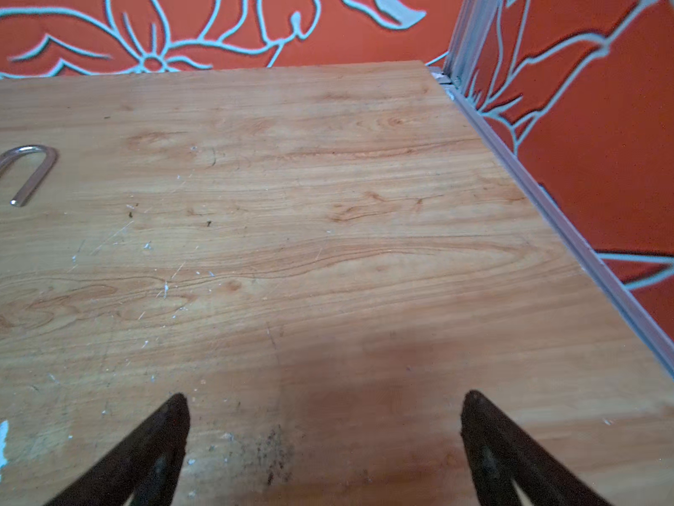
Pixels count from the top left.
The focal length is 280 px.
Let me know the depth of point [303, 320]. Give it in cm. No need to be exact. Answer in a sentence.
In this image, the depth of point [303, 320] is roughly 19 cm.
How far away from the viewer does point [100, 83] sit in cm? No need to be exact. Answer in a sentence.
In camera coordinates, point [100, 83] has a depth of 35 cm.
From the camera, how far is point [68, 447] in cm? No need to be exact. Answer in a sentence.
From where the picture was taken, point [68, 447] is about 14 cm away.
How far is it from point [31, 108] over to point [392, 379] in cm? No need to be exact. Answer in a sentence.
A straight line from point [31, 108] to point [392, 379] would be 48 cm long.
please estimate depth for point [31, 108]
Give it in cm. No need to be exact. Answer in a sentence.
Point [31, 108] appears at a camera distance of 31 cm.
